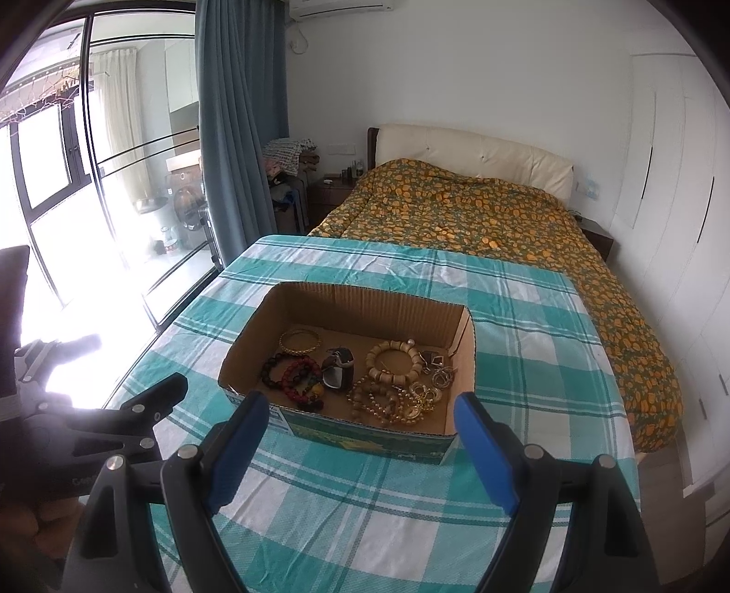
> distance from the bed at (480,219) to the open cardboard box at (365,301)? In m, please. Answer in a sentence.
They're about 1.49 metres apart.
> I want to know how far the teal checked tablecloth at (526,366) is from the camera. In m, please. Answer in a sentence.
It's roughly 0.40 metres from the lens.
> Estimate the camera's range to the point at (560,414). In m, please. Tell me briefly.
Approximately 0.32 metres.
